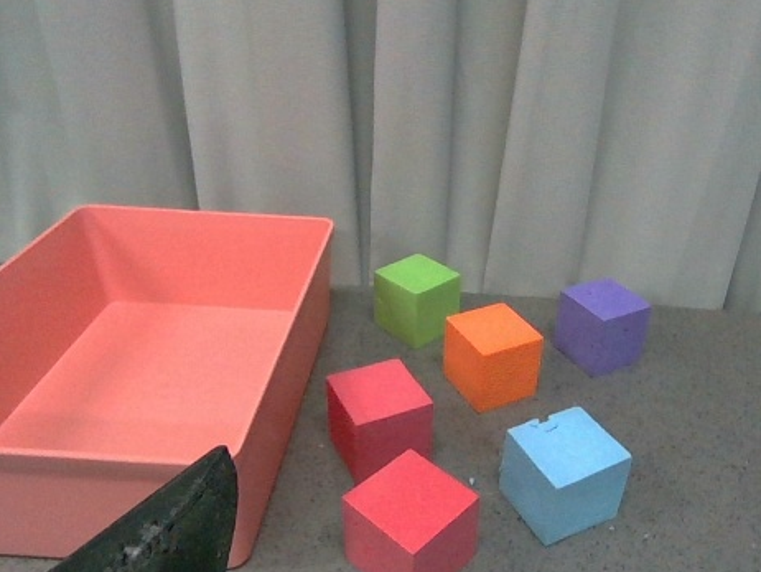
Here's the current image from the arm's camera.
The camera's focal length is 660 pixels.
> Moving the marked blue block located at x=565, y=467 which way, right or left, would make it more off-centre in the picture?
Right.
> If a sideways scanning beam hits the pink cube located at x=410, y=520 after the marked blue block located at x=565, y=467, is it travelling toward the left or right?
Left.
